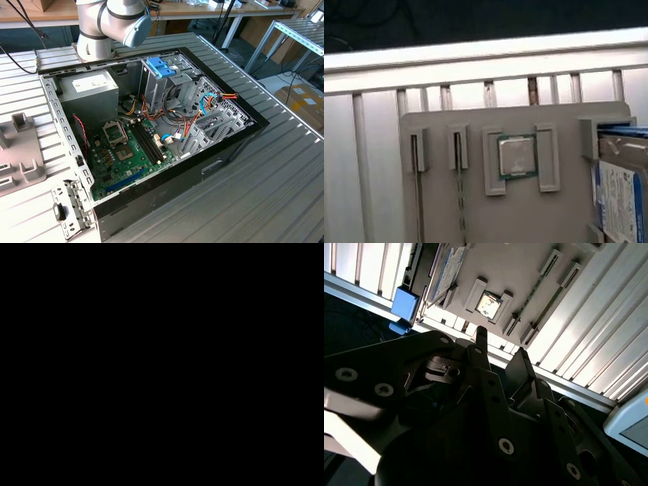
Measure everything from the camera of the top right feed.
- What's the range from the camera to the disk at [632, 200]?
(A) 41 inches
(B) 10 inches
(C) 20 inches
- B
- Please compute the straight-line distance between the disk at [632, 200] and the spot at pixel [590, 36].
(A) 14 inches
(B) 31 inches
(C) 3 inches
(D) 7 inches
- D
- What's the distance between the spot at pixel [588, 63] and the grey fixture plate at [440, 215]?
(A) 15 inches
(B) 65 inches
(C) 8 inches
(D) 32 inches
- C
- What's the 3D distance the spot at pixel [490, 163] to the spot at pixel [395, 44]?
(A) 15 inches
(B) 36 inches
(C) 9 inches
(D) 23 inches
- B
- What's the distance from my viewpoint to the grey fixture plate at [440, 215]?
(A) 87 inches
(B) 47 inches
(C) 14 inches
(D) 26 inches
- C
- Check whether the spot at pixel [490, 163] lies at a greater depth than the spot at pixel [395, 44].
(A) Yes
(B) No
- B
